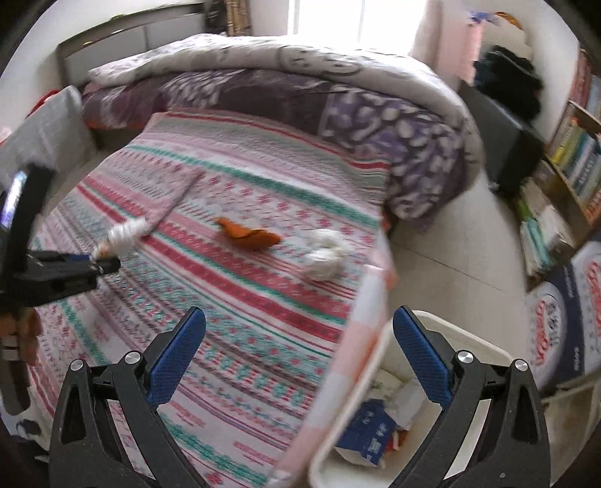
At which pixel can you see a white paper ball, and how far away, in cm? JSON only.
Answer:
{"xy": [325, 253], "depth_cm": 22.6}

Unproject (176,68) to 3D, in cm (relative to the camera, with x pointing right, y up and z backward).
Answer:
(-42.7, 60.6, -53.2)

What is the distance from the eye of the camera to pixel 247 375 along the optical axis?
18.2cm

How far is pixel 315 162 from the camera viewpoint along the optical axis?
0.369m

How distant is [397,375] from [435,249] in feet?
1.330

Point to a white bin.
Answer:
(488, 353)

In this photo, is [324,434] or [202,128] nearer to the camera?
[324,434]

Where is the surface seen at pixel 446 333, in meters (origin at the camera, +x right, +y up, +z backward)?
(0.167, -0.102, -0.214)

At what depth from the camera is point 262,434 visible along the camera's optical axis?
0.492 feet

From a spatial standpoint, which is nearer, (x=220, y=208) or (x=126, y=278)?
(x=126, y=278)

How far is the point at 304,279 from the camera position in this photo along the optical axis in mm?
242

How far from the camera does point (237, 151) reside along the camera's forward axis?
367 mm

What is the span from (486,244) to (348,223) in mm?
707

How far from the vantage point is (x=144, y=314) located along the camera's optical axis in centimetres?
20.4

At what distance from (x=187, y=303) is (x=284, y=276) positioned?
110 mm

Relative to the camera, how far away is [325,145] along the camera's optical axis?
0.415 m

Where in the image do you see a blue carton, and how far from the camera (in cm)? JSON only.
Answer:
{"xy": [370, 428], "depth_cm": 26.7}

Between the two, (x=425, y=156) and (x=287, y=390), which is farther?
(x=425, y=156)

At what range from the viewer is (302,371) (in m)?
0.187

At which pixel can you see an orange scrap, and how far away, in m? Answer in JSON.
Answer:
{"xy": [250, 237], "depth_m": 0.248}
